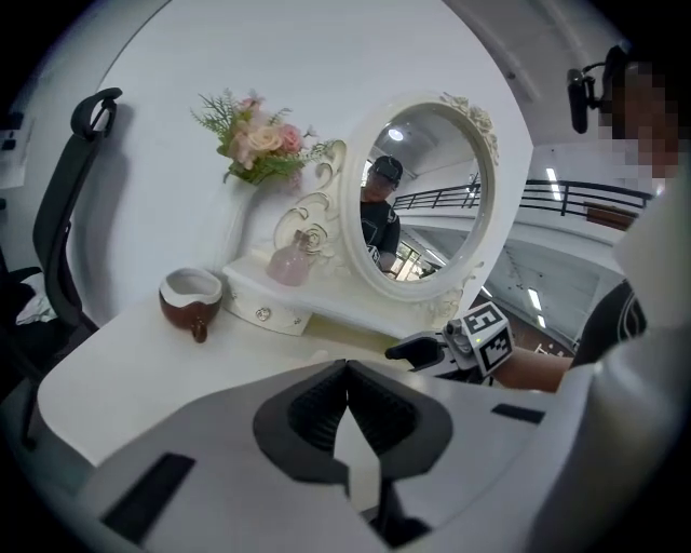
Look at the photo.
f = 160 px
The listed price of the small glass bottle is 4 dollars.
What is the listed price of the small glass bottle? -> 4 dollars
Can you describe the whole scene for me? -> A white dressing table with an ornate oval mirror stands against a pale wall, holding flowers, a pink bottle and a brown and white cup. Black gripper jaws reach in from the bottom, and a person is at the right, near another device with black-and-white markers. A dark office chair is on the left.
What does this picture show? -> It shows a wide-angle view from a gripper of a white vanity table with some decorative items on it and a person beside it.
Which has the lower depth value, the spot at pixel (x=357, y=225) or the spot at pixel (x=282, y=403)? -> the spot at pixel (x=282, y=403)
Compared to the spot at pixel (x=209, y=337), how much farther from the lens is the point @ (x=263, y=314)? -> 3.0 inches
Can you tell how far the spot at pixel (x=421, y=319) is from the camera? -> 20.9 inches
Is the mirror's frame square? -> No, the mirror's frame is oval.
Let me know the depth of the spot at pixel (x=435, y=347). -> 9.8 inches
